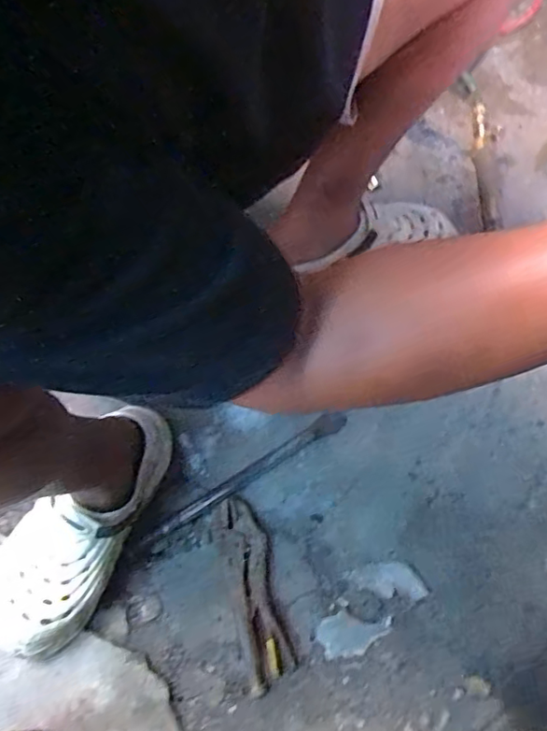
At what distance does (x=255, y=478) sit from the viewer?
0.72m

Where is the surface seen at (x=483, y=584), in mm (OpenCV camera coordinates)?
(241, 250, 660)

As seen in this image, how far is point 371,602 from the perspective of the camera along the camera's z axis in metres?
0.66

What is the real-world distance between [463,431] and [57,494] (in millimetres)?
487

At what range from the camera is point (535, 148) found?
92.7 centimetres

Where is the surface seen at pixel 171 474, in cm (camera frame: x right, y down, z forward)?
(-12.6, 13.4, 71.2)

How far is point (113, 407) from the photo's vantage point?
27.84 inches

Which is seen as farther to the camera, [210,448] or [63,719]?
[210,448]

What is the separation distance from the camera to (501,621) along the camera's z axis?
64.3cm

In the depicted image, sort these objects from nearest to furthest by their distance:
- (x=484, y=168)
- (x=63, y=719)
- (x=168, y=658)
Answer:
(x=63, y=719), (x=168, y=658), (x=484, y=168)

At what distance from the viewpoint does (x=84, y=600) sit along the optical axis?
24.20 inches

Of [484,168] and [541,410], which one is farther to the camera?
[484,168]

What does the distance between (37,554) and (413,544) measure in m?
0.43

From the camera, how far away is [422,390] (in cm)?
31.9

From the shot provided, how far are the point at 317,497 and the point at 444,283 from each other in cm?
45.3

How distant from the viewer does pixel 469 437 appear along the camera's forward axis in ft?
2.39

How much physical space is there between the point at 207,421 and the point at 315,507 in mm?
174

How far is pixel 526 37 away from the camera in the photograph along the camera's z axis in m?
1.03

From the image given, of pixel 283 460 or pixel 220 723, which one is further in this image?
pixel 283 460

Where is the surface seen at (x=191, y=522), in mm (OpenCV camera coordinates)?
(-99, 189, 696)

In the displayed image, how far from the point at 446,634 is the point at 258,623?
210mm

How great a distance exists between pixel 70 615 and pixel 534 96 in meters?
1.03

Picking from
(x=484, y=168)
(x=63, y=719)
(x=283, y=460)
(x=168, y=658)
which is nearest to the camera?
(x=63, y=719)
